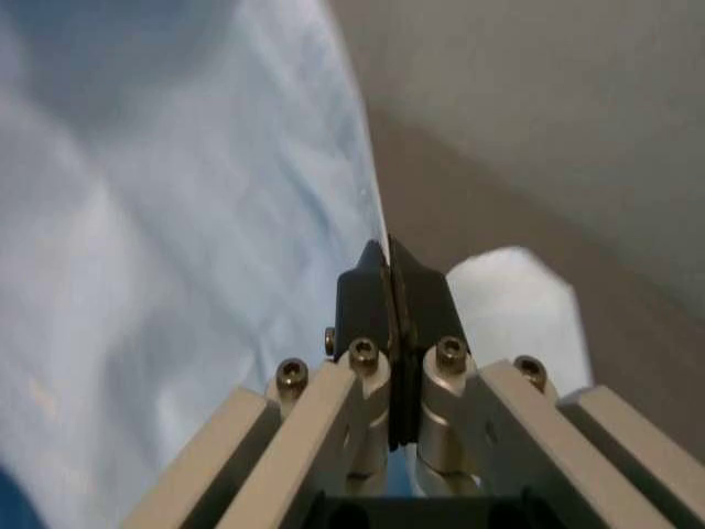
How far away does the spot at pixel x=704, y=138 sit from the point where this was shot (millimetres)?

The spot at pixel x=704, y=138 sits about 228mm away.

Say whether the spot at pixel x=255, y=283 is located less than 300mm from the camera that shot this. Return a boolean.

True

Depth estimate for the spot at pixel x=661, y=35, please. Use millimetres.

Approximately 222mm.

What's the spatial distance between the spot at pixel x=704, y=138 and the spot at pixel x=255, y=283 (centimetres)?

It's about 29.4cm.

